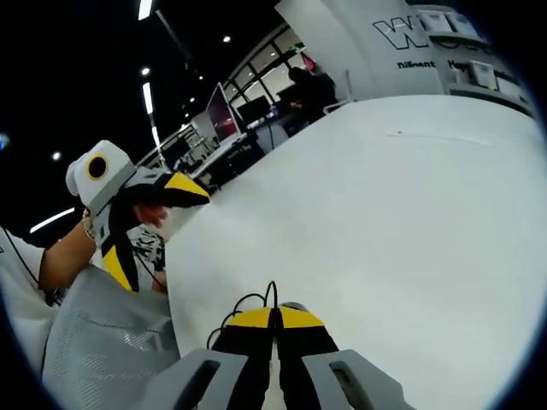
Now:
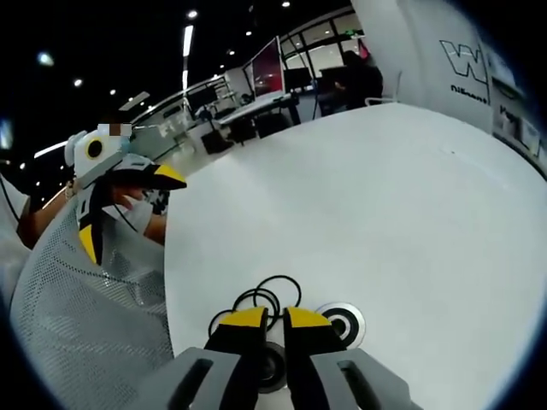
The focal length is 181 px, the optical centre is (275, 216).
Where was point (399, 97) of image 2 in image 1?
[354, 96]
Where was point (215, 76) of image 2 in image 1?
[183, 126]
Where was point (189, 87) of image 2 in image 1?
[161, 142]
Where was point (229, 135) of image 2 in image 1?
[210, 180]
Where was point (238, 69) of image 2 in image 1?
[203, 114]
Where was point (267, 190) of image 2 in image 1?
[242, 224]
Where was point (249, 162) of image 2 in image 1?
[226, 204]
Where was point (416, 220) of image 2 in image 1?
[365, 209]
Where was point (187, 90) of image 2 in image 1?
[161, 145]
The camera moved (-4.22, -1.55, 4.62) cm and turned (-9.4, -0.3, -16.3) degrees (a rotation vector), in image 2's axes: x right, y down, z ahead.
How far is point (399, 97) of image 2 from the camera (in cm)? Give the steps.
Same point in image 1: (354, 96)
Lens distortion: too large to triangulate
Depth by eye ≈ 111.9 cm
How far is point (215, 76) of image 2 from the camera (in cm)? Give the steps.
Same point in image 1: (183, 126)
Lens distortion: too large to triangulate
Depth by eye ≈ 304.9 cm
